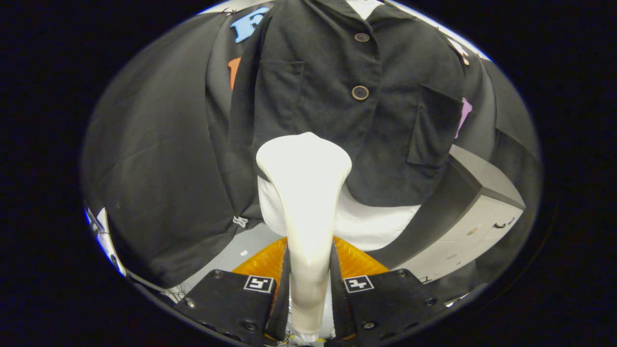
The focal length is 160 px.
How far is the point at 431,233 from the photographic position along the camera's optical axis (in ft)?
0.750

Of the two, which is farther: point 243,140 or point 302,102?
point 243,140

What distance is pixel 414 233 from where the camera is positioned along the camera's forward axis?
0.266m

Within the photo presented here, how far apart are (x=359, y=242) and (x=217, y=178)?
3.132ft

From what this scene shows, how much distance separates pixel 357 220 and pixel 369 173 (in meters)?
0.112

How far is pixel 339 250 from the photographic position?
10.9 centimetres

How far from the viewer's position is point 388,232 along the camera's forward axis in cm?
27.8

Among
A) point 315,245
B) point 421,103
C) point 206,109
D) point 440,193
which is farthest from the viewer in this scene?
point 206,109

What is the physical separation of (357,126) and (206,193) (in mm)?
1062

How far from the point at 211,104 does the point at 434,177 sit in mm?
967

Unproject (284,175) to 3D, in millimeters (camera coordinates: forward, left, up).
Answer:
(135, 25, 1)

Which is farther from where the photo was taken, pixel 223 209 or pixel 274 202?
pixel 223 209

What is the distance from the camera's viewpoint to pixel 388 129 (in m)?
0.197

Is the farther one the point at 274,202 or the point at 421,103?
the point at 274,202

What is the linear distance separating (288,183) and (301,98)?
0.158 meters

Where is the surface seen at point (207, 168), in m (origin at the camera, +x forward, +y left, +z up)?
(0.798, 0.647, 0.051)

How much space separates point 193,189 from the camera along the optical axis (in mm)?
778

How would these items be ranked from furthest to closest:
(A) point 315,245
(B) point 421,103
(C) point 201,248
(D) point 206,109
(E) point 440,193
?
(C) point 201,248 → (D) point 206,109 → (E) point 440,193 → (B) point 421,103 → (A) point 315,245

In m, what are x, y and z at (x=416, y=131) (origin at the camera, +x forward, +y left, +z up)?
(0.182, -0.152, 0.075)

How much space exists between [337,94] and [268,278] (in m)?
0.241

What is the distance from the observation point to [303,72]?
18.0cm

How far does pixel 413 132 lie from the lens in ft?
0.605

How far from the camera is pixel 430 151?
19.0 centimetres
